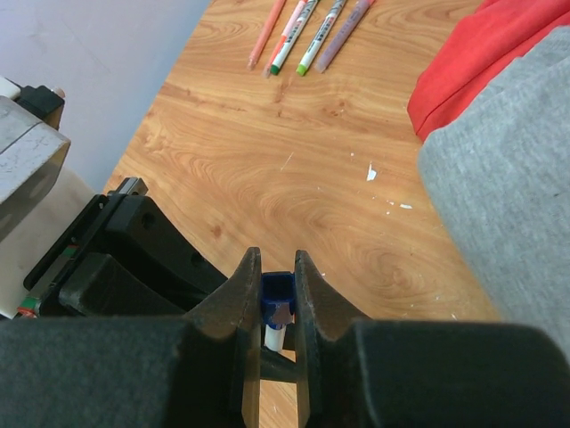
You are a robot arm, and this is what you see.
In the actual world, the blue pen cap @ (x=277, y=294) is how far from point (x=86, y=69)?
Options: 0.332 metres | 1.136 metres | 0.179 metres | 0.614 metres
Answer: 0.614 metres
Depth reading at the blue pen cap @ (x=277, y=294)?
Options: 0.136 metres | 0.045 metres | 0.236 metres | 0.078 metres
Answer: 0.136 metres
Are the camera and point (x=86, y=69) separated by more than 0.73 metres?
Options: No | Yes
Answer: No
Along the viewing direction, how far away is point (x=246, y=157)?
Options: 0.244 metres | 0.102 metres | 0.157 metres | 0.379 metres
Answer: 0.379 metres
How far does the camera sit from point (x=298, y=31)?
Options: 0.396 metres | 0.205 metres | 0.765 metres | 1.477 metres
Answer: 0.396 metres
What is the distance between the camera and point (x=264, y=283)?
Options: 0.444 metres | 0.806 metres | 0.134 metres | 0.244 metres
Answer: 0.134 metres
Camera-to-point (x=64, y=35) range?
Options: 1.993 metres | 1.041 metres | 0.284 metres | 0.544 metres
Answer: 0.544 metres
